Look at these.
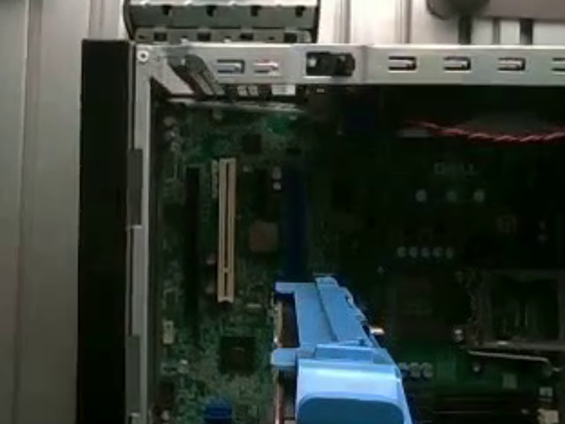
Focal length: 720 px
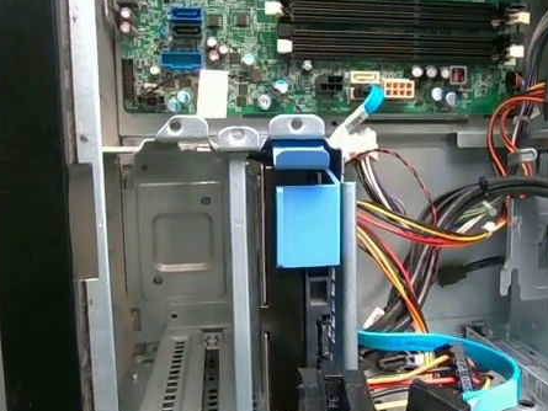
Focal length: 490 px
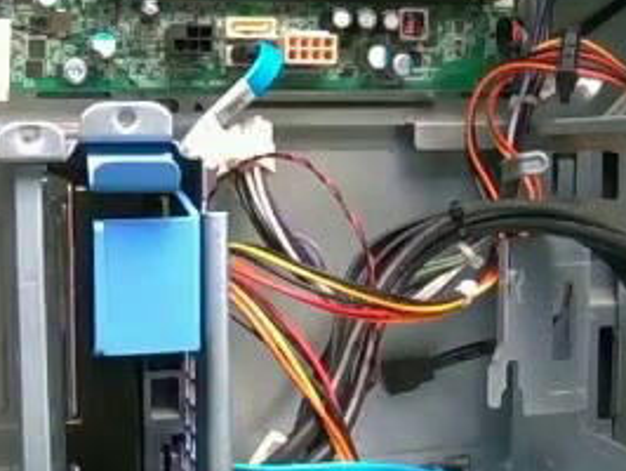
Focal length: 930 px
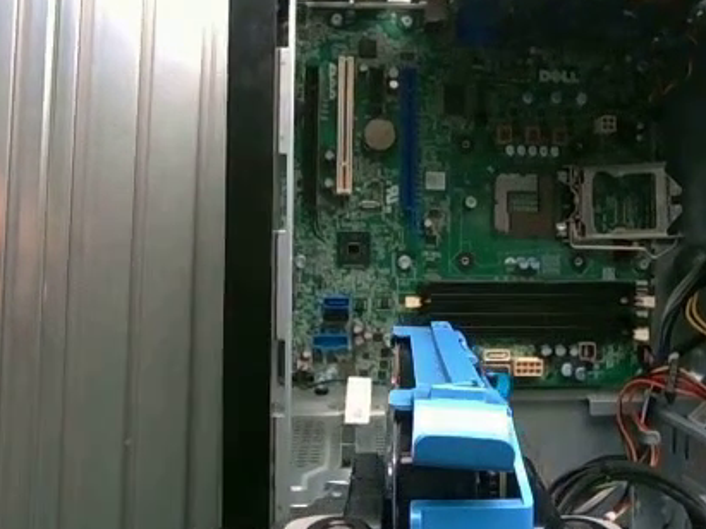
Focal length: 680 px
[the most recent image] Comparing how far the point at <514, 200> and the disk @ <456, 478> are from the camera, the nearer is the disk @ <456, 478>.
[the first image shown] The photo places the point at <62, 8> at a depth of 45.5 cm.
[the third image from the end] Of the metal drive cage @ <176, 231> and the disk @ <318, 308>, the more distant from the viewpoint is the metal drive cage.
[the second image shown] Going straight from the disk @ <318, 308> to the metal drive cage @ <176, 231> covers 16.0 cm.
